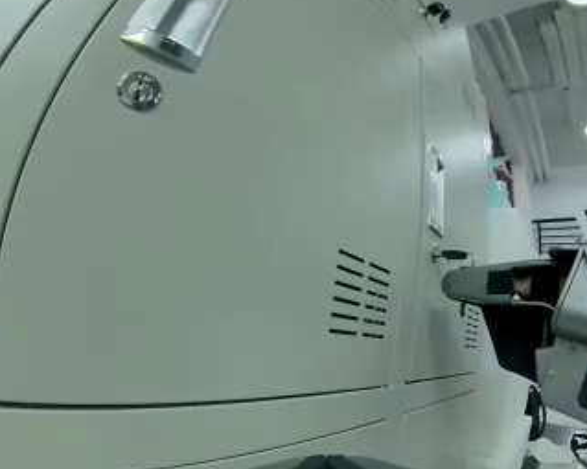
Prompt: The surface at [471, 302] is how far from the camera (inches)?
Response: 7.8 inches.

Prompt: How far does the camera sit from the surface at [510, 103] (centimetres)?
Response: Maybe 416.4 centimetres.

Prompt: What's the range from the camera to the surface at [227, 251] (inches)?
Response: I'd say 5.6 inches.

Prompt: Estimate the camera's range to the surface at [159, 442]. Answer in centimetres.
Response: Around 9.8 centimetres.

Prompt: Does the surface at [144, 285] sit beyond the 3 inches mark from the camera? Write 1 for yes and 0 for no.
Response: 1

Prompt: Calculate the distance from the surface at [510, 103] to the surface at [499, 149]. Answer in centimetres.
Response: That's roughly 125.1 centimetres.

